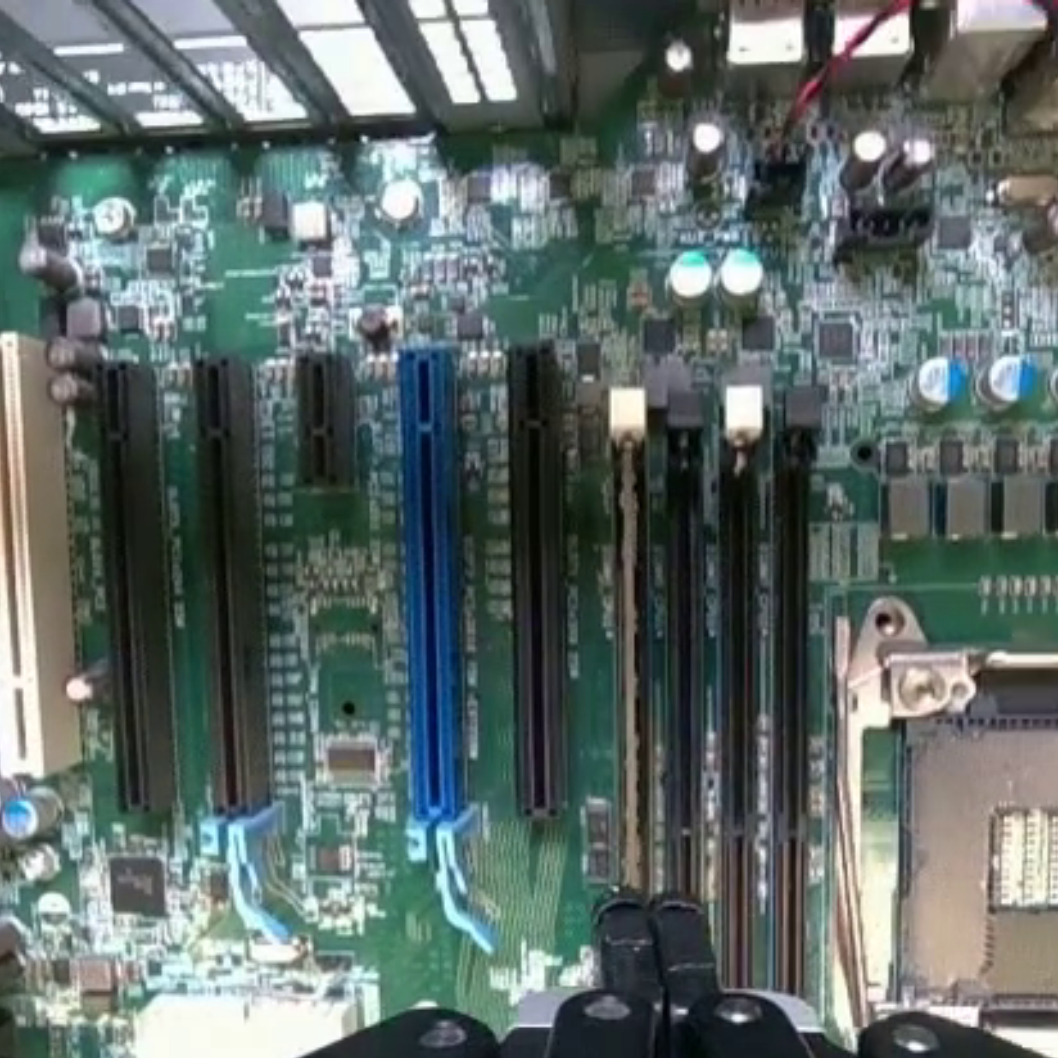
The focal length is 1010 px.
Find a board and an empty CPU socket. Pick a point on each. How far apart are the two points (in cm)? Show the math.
Board: at (358, 666), depth ≈ 20.5 cm
Empty CPU socket: at (1038, 848), depth ≈ 19.6 cm
Offset in the image plane ≈ 13.9 cm
Depth offset = 20.5 − 19.6 = 0.9 cm
Distance = √(offset in the image plane² + depth offset²) = √(13.9² + 0.9²) = 13.9 cm
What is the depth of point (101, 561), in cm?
20.6
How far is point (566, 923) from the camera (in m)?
0.206
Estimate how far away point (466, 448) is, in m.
0.200
